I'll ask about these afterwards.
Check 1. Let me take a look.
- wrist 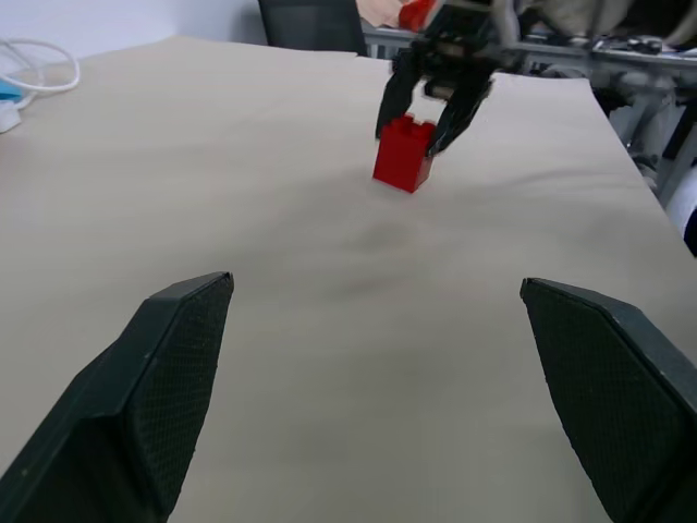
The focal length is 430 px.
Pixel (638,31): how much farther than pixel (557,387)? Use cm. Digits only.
20.1
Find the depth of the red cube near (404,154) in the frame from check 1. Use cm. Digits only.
34.2
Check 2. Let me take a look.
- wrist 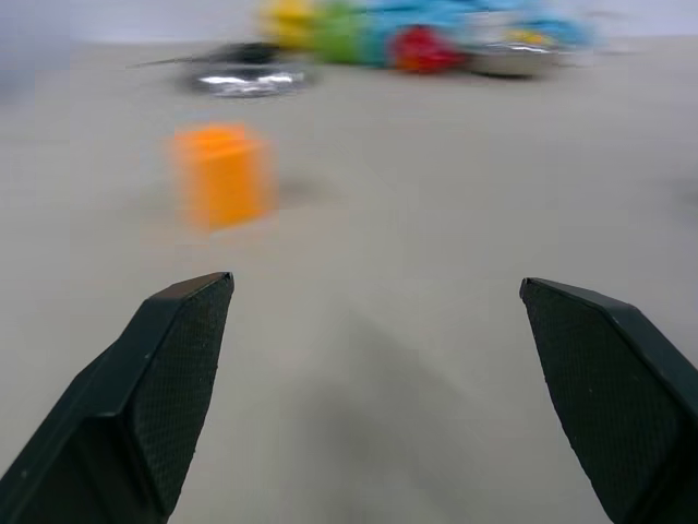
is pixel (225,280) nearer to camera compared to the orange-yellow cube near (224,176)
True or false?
True.
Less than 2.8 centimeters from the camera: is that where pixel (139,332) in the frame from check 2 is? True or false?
False.
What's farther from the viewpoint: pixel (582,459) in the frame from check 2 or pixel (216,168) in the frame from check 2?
pixel (216,168) in the frame from check 2
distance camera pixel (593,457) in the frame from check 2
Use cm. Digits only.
7.3
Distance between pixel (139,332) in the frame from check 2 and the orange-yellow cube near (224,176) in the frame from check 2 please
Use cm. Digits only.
15.8
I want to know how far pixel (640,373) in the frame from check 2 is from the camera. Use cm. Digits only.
6.4
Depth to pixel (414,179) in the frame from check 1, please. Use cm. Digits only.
34.7
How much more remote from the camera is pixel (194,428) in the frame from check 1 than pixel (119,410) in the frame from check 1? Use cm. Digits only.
2.2
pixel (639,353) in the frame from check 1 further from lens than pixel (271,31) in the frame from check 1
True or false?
False.
